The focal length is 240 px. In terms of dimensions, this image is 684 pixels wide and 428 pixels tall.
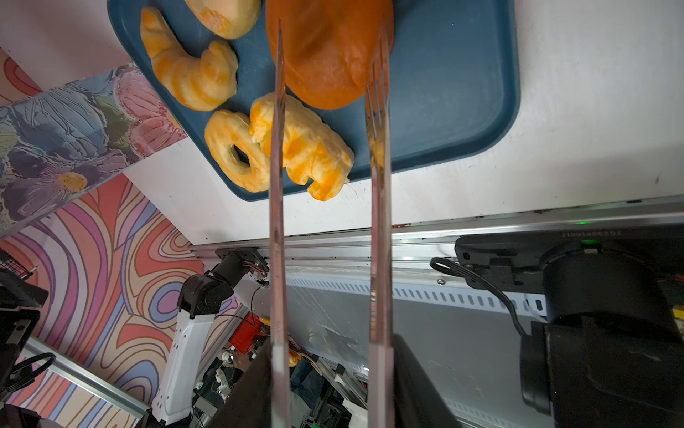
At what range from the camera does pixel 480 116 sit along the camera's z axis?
180mm

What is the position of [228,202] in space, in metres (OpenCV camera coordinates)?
(-0.197, -0.022, 0.463)

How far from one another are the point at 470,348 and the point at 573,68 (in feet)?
1.204

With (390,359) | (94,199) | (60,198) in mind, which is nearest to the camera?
(390,359)

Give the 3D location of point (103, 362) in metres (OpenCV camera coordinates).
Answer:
(-0.600, 0.364, 0.630)

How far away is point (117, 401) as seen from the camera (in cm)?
62.4

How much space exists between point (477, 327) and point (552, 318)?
23.2 cm

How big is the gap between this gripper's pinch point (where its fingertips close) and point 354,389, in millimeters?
859

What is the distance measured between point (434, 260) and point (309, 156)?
0.173 m

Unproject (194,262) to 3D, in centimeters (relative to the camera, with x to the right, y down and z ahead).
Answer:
(-46.4, 15.4, 81.7)

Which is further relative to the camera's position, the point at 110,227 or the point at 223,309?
the point at 223,309

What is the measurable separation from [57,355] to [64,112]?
0.588m

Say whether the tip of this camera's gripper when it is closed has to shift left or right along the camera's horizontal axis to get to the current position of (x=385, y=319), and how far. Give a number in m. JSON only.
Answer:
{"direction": "right", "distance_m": 0.017}

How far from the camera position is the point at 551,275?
0.181 meters

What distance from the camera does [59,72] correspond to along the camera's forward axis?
0.468 meters

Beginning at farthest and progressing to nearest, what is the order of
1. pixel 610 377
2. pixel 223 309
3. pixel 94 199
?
1. pixel 223 309
2. pixel 94 199
3. pixel 610 377

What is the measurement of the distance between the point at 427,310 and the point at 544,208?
21.7 centimetres

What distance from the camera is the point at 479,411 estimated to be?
498mm

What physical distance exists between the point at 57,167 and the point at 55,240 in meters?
0.477

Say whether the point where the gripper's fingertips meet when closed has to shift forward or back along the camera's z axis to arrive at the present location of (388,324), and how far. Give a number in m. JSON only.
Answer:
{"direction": "back", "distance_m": 0.017}

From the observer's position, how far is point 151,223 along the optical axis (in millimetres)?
739

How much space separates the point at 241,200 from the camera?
43.7 centimetres

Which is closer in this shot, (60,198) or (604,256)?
(604,256)

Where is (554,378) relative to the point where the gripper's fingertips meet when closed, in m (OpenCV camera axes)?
(0.117, 0.030, 0.030)

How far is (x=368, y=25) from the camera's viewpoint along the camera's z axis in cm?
14.2

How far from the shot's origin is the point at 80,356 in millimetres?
602
